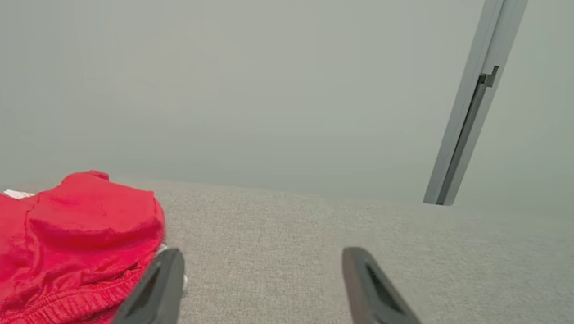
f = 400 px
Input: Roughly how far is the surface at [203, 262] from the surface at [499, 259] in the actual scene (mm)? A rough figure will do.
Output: 260mm
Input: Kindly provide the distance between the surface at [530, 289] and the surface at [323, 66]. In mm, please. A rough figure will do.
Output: 478mm
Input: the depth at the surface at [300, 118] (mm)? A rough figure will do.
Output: 727mm
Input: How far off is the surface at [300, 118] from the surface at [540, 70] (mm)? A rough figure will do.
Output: 409mm
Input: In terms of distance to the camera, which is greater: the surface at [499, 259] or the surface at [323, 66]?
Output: the surface at [323, 66]
